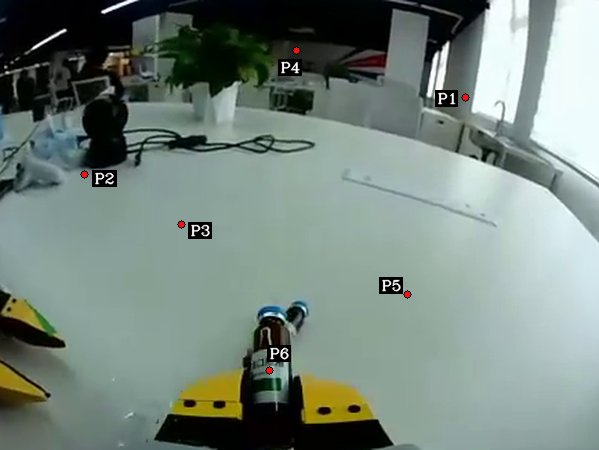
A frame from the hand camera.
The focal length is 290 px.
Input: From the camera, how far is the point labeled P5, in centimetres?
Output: That's 26.3 cm.
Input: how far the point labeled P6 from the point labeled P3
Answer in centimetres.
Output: That's roughly 26.5 cm.
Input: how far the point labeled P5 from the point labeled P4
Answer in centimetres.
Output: Best guess: 601.5 cm.
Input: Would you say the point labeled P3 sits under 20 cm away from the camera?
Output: No
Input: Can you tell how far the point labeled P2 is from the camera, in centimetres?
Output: That's 42.6 cm.
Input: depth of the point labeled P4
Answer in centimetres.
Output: Somewhere near 510.1 cm.
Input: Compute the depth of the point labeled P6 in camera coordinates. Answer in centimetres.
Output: Approximately 9.9 cm.
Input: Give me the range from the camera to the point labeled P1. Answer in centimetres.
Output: Somewhere near 351.0 cm.
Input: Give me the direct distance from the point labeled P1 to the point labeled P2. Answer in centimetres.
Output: Roughly 457.9 cm.
